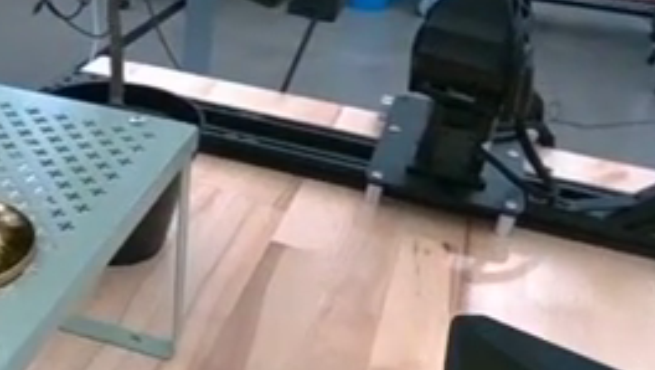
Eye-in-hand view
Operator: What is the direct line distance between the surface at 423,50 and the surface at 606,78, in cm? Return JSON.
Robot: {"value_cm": 362.9}
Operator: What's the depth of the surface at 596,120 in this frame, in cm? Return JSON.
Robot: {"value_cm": 358.8}
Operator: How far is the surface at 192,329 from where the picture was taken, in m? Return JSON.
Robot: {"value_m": 0.506}
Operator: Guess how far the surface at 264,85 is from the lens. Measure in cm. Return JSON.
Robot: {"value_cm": 295.8}
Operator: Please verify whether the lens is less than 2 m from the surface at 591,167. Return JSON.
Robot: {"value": true}
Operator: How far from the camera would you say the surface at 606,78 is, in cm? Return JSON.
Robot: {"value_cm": 407.2}
